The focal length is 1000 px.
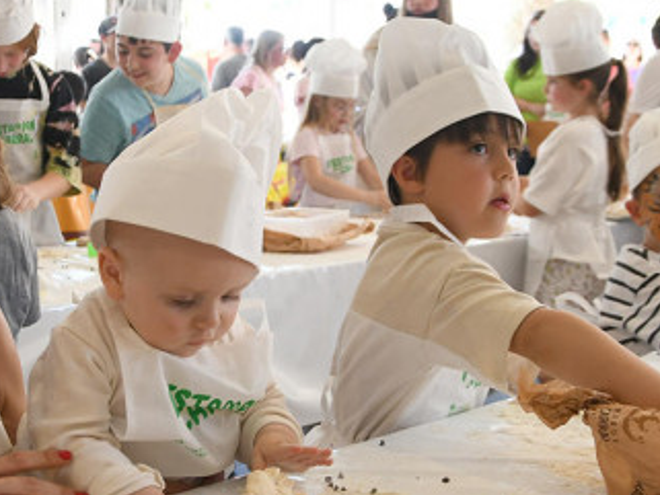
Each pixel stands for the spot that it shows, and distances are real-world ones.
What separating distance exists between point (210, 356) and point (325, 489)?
10.5 inches

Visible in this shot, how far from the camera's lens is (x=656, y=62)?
438 cm

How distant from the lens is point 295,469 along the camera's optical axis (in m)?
1.51

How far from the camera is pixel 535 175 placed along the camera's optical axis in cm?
407

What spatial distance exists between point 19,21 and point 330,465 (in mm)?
2330

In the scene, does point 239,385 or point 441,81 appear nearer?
point 239,385

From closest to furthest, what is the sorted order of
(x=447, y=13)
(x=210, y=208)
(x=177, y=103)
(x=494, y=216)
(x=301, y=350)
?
1. (x=210, y=208)
2. (x=494, y=216)
3. (x=301, y=350)
4. (x=177, y=103)
5. (x=447, y=13)

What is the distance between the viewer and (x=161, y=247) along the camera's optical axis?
4.63 feet

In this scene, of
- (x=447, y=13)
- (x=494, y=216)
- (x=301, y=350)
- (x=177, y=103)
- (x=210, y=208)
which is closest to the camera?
(x=210, y=208)

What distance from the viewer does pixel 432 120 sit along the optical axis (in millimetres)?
2010

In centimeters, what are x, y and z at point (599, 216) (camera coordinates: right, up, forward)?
(105, 12, 406)

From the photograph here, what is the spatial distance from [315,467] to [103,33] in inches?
274

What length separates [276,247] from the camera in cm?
393

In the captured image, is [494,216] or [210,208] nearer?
[210,208]

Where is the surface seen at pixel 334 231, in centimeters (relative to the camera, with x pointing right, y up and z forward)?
(1, 7, 429)

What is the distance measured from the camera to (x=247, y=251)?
55.1 inches

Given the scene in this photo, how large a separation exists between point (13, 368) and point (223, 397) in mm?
359

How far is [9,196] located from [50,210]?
1.50m

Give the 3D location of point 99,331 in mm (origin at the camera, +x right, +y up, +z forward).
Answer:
(-345, -126, 1471)

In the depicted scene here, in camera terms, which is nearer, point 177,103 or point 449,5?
point 177,103

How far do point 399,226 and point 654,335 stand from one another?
3.12 ft

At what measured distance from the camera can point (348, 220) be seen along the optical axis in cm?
441

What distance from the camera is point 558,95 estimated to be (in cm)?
419
